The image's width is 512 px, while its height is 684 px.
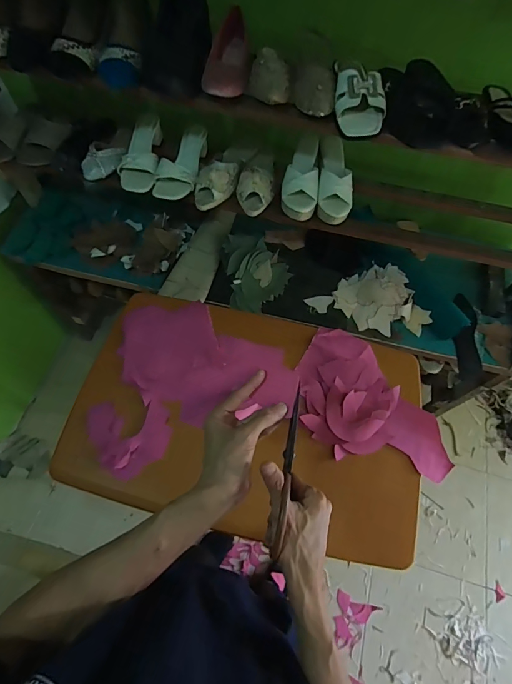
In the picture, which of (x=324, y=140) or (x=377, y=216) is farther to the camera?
(x=377, y=216)

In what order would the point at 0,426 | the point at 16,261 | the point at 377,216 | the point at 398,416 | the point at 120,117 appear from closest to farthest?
the point at 398,416, the point at 120,117, the point at 16,261, the point at 377,216, the point at 0,426

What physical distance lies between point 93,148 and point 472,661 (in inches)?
72.59

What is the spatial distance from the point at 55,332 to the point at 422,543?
1563 millimetres

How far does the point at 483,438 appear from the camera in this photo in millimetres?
1471

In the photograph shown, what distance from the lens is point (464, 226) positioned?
1108 mm

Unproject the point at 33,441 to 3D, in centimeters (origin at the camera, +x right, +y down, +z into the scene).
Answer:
(-85.8, 38.4, 140.5)

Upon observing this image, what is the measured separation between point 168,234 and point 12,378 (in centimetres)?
76.6

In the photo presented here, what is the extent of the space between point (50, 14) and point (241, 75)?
1.169 ft

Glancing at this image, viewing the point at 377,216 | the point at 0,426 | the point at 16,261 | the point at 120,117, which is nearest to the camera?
the point at 120,117

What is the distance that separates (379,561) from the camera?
2.226 ft

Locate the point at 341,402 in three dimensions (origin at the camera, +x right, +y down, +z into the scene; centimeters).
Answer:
(18.7, 13.4, 79.9)

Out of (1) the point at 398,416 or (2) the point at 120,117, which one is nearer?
(1) the point at 398,416

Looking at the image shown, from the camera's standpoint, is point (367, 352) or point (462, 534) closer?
point (367, 352)

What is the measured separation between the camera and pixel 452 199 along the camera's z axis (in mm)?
972

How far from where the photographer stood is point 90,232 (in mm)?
1081

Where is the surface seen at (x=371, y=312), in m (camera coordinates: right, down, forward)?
(0.321, -0.081, 1.015)

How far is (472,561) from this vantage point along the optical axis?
50.61 inches

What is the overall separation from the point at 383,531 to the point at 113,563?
535 mm

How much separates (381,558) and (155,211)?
109.6 centimetres

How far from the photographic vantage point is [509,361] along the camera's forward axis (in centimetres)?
101.4

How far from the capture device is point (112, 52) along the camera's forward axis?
2.061 feet

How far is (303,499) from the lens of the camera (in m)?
0.425
